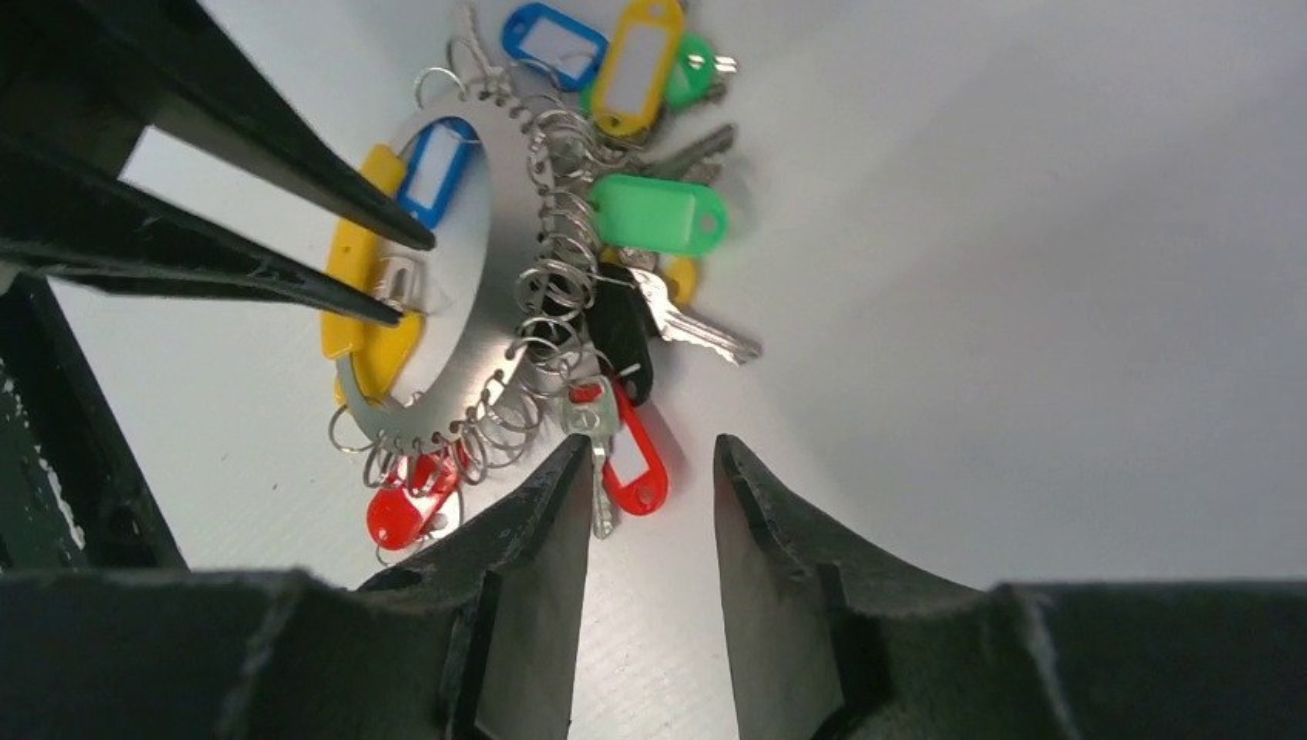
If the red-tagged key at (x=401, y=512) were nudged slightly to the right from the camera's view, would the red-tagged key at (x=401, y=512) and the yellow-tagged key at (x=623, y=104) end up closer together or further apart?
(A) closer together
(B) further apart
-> (A)
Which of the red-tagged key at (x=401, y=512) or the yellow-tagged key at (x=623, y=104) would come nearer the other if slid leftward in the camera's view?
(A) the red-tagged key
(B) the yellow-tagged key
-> (B)
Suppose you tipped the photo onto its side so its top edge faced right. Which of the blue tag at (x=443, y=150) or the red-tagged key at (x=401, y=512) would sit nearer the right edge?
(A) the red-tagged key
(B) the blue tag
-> (B)
